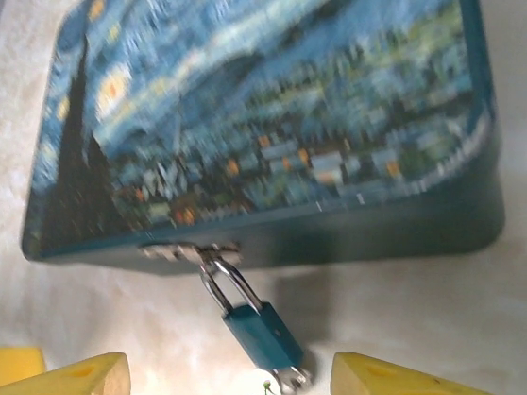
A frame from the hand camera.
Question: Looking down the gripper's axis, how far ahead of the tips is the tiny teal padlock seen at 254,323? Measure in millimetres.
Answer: 36

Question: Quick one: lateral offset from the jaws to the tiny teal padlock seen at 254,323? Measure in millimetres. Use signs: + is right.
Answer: +9

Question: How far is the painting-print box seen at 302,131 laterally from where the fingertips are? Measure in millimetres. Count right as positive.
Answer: +15

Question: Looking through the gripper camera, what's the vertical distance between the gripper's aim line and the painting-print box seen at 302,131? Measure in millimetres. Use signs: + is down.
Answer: -57

